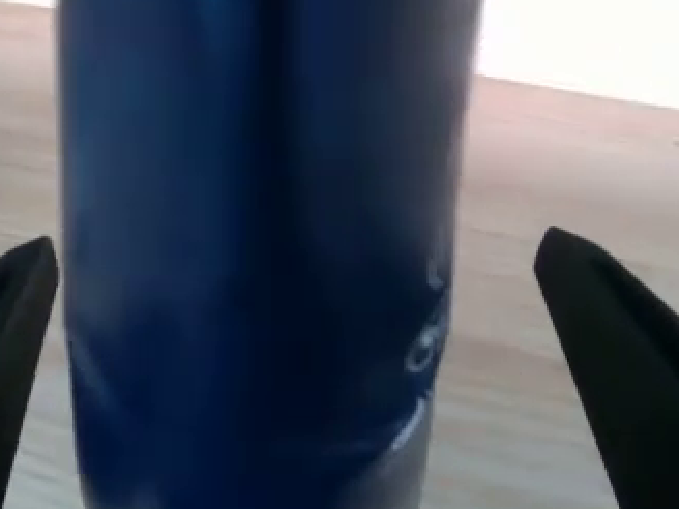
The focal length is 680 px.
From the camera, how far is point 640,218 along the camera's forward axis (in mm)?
317

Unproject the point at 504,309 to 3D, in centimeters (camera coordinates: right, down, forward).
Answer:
(5.8, 2.1, 25.9)

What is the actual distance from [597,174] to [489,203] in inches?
2.49

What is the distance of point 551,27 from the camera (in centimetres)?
39.0

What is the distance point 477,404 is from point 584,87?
0.808 ft

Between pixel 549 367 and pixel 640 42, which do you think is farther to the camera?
pixel 640 42

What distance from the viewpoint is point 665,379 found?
9.6 centimetres

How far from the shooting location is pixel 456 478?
7.90 inches

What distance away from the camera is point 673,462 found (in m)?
0.092

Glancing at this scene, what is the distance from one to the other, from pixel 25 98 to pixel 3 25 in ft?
0.319

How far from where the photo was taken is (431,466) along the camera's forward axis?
0.664ft

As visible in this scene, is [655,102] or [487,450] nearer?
[487,450]

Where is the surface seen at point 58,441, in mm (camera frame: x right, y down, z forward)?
(-82, 55, 189)

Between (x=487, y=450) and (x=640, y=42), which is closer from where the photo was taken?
(x=487, y=450)

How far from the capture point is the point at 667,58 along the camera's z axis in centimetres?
38.9

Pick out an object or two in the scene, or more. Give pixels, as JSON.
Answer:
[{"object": "tube", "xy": [276, 222]}]

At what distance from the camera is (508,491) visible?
0.656 feet

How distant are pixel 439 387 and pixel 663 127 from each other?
235mm
